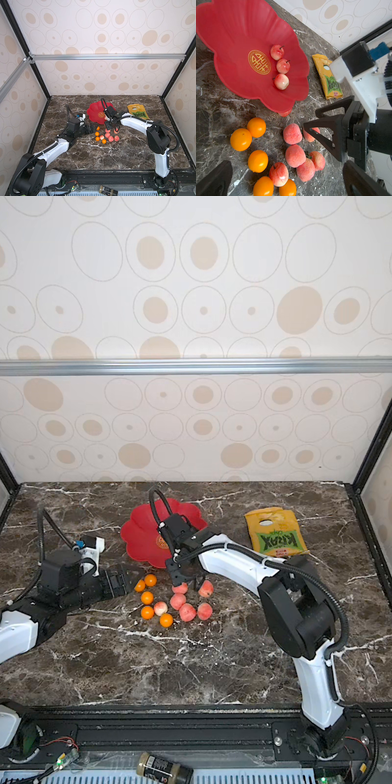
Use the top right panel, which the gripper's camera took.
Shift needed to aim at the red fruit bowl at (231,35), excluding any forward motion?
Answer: 116 mm to the left and 97 mm up
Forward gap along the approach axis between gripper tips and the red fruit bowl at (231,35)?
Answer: ~209 mm
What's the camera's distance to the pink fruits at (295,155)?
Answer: ~226 mm
